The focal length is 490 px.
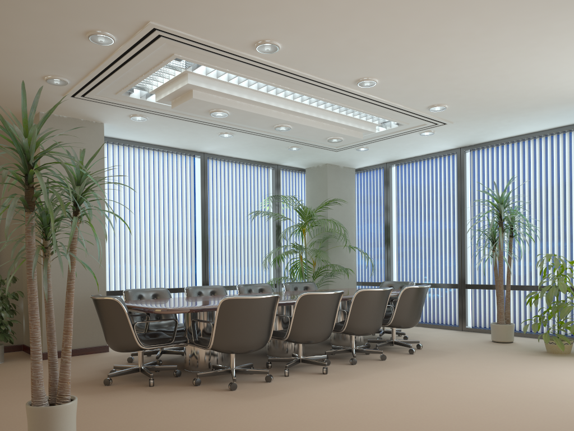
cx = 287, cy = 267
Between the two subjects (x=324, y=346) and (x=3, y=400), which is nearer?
(x=3, y=400)

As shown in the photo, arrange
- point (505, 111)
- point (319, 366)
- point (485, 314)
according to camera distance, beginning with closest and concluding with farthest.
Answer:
1. point (319, 366)
2. point (505, 111)
3. point (485, 314)

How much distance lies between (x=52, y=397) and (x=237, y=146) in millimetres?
5876

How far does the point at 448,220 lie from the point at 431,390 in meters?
4.75

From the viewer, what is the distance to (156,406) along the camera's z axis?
3974mm

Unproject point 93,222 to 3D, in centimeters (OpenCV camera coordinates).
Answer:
(-254, -60, 648)

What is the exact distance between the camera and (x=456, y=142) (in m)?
7.83

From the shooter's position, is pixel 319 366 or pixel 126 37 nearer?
pixel 126 37

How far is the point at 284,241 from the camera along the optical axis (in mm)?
9619

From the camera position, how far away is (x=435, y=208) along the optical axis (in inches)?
341

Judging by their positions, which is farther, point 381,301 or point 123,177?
point 123,177

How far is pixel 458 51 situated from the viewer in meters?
4.49

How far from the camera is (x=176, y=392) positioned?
14.5 feet

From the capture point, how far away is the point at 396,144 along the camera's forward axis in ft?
26.0

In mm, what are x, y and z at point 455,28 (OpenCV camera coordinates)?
(1378, -1959, 4043)

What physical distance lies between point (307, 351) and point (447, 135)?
3.86 meters

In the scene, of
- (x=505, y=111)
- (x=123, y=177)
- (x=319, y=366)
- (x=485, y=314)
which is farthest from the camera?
(x=485, y=314)

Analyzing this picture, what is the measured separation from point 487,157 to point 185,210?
502 centimetres

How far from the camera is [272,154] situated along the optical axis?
850 cm

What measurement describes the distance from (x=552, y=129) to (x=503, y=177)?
0.98m

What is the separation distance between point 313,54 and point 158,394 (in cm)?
335

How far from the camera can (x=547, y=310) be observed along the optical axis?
6383 millimetres

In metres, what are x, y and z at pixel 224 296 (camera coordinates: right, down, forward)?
(-0.78, 0.35, 6.17)
